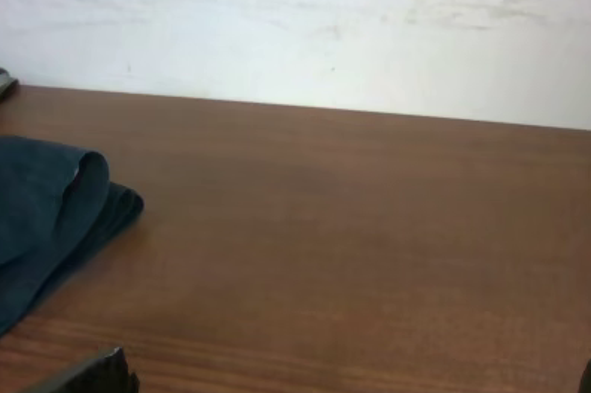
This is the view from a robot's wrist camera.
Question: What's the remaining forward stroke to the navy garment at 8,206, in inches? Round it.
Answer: 10 inches.

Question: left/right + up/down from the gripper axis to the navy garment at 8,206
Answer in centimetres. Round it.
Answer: Left: 26 centimetres and down: 8 centimetres.

